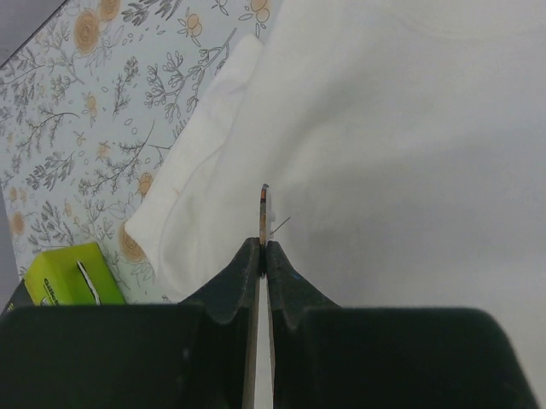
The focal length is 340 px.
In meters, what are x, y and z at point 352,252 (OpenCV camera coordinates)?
(0.051, 0.027, 0.197)

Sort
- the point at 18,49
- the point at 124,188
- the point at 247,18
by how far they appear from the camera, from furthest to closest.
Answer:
the point at 18,49 > the point at 124,188 > the point at 247,18

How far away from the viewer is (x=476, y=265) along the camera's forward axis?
0.540 ft

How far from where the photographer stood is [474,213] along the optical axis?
16.3 centimetres

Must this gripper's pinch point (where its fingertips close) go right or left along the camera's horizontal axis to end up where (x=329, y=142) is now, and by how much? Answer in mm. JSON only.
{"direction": "right", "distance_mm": 39}

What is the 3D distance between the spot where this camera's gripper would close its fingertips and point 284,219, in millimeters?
71

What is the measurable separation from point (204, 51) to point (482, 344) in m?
0.254

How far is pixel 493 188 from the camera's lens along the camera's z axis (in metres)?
0.158

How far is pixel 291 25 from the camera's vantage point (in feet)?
0.636

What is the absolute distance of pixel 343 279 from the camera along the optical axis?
7.93 inches

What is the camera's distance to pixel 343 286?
20.2cm

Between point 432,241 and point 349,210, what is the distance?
4.7cm

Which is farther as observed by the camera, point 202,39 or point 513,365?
point 202,39

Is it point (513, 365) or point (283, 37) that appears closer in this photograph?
point (513, 365)

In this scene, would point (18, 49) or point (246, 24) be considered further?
point (18, 49)

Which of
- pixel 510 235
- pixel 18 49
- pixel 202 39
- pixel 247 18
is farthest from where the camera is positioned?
pixel 18 49

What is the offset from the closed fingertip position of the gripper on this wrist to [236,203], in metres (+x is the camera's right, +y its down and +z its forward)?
(-0.017, -0.021, 0.061)

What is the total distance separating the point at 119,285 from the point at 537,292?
0.315 metres

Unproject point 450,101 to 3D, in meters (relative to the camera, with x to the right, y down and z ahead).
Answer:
(0.092, -0.053, 0.165)

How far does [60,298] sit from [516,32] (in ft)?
1.139

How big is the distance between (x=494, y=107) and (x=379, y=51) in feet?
0.211

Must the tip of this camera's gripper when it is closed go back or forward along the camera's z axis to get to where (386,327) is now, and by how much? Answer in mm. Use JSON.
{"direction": "back", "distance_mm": 117}

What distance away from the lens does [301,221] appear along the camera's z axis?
213mm

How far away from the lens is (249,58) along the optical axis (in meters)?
0.222

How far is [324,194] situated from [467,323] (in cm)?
17.2

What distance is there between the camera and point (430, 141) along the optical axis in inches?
6.73

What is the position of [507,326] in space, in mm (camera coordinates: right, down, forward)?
(117, 58, 160)
